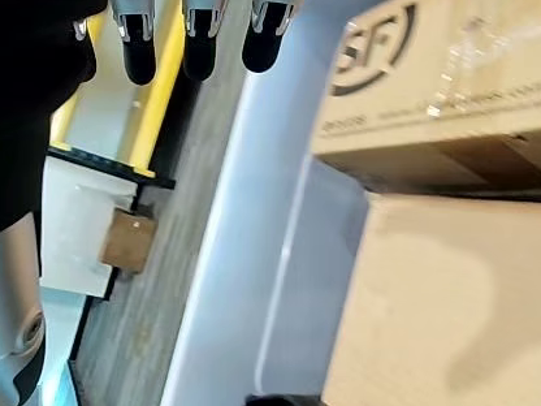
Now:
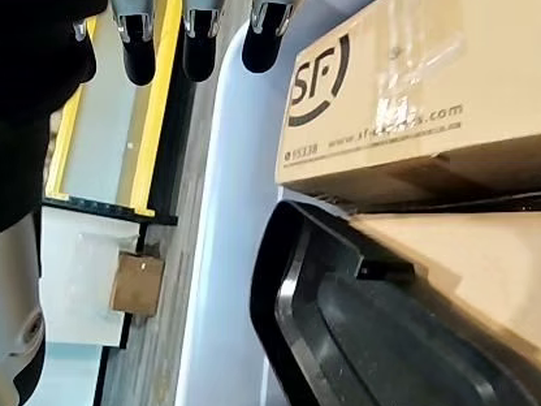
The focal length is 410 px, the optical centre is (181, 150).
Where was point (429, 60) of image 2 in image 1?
[517, 34]
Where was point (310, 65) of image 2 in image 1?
[364, 33]
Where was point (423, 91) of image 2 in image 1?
[505, 66]
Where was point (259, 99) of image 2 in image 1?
[300, 63]
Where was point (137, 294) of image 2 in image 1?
[127, 251]
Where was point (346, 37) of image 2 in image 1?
[413, 5]
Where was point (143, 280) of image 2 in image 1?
[135, 238]
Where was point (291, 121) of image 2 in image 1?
[336, 91]
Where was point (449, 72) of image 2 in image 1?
[540, 48]
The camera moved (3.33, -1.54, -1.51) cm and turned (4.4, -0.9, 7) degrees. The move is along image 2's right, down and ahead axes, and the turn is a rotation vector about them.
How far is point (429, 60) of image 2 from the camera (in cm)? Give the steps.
Same point in image 1: (517, 34)
Lens distortion: small
Corrected for the turn = (517, 34) rotated by (-4.4, 0.9, -7) degrees = (506, 26)
Disparity in x = 506 - 429 = 77 px
Pixels from centre = 506 - 181 = 325 px
Depth = (focal length · move right - pixels from centre · move ahead) / disparity = (410 · 3.33 - 325 · (-1.51)) / 77 = (1365.3 - (-490.75)) / 77 = 1856.05 / 77 = 24.1 cm
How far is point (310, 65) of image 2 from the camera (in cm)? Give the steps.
Same point in image 1: (364, 33)
Lens distortion: small
Corrected for the turn = (364, 33) rotated by (-4.4, 0.9, -7) degrees = (354, 44)
Disparity in x = 354 - 310 = 44 px
Pixels from centre = 354 - 181 = 173 px
Depth = (focal length · move right - pixels from centre · move ahead) / disparity = (410 · 3.33 - 173 · (-1.51)) / 44 = (1365.3 - (-261.23)) / 44 = 1626.53 / 44 = 37.0 cm
